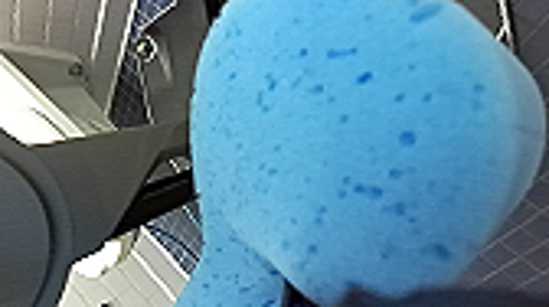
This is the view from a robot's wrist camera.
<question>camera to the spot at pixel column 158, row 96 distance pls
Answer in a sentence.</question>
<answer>Seen from the camera, the spot at pixel column 158, row 96 lies at a depth of 64.1cm.</answer>
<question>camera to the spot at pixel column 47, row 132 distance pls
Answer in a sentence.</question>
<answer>The depth of the spot at pixel column 47, row 132 is 69.8cm.</answer>
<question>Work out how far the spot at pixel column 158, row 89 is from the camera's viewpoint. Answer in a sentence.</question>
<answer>The estimated depth of the spot at pixel column 158, row 89 from the camera is 63.8cm.</answer>
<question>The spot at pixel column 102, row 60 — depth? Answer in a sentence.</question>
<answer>The spot at pixel column 102, row 60 has a depth from the camera of 97.8cm.</answer>
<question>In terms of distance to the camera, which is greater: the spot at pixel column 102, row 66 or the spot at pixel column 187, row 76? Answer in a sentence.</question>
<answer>In this photo, of the spot at pixel column 102, row 66 and the spot at pixel column 187, row 76, the more distant one is the spot at pixel column 102, row 66.</answer>
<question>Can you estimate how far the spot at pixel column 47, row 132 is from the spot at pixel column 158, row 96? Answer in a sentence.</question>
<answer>distance from the spot at pixel column 158, row 96 to the spot at pixel column 47, row 132 is roughly 31.1cm</answer>
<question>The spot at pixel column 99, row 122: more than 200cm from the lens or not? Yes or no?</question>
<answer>No.</answer>
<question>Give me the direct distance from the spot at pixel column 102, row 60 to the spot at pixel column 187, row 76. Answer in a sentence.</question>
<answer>The direct distance between the spot at pixel column 102, row 60 and the spot at pixel column 187, row 76 works out to 58.7cm.</answer>
